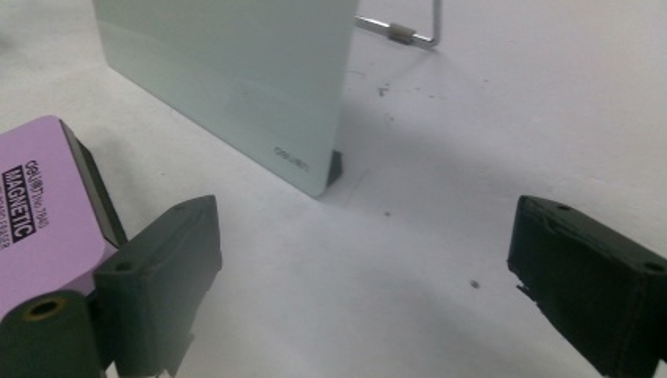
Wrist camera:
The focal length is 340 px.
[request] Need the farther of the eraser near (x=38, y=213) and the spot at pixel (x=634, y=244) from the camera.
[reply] eraser near (x=38, y=213)
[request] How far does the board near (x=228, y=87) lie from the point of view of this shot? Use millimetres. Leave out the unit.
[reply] 174
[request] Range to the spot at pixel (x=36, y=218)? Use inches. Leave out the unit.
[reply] 5.4
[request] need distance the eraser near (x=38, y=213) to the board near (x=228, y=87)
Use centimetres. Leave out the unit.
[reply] 9.8
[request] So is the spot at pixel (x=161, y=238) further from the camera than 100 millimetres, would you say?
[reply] no
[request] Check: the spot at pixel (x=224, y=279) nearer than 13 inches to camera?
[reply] yes
